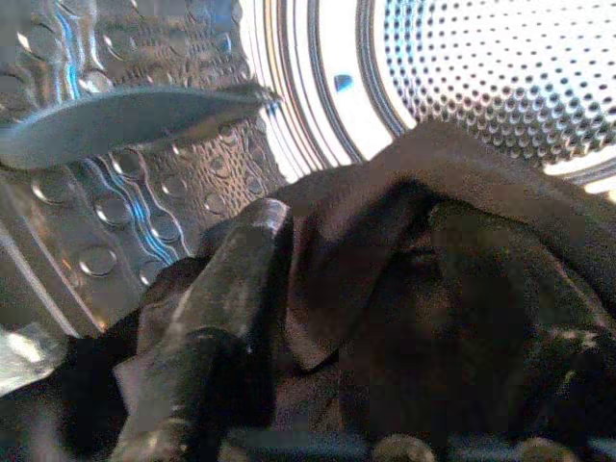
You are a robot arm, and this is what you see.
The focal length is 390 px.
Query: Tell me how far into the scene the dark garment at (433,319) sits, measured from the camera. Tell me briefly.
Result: The dark garment at (433,319) sits 9.1cm from the camera.
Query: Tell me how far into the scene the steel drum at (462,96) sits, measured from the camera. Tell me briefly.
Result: The steel drum at (462,96) sits 44.7cm from the camera.
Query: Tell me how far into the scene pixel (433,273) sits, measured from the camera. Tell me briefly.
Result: Pixel (433,273) sits 9.3cm from the camera.
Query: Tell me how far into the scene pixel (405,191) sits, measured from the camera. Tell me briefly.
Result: Pixel (405,191) sits 8.8cm from the camera.
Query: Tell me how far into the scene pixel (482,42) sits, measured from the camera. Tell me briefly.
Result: Pixel (482,42) sits 42.4cm from the camera.
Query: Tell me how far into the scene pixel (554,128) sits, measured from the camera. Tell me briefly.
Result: Pixel (554,128) sits 41.0cm from the camera.
